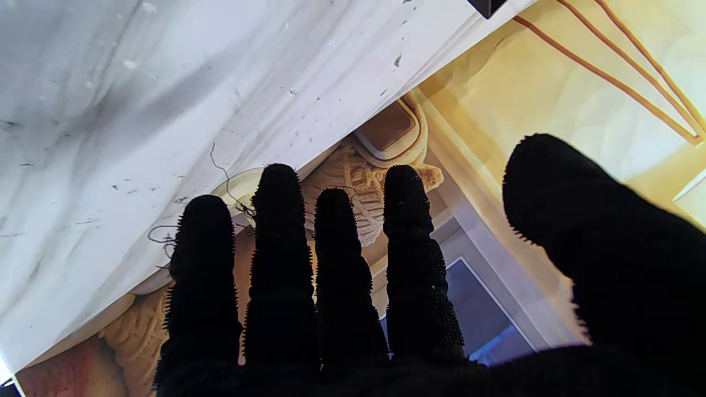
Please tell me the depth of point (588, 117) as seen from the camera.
51.2 centimetres
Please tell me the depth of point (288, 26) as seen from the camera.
19.5 centimetres
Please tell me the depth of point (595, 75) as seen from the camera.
52.3 centimetres
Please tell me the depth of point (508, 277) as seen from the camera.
47.0 centimetres
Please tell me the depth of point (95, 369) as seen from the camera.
54.4 centimetres
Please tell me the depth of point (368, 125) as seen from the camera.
54.0 centimetres
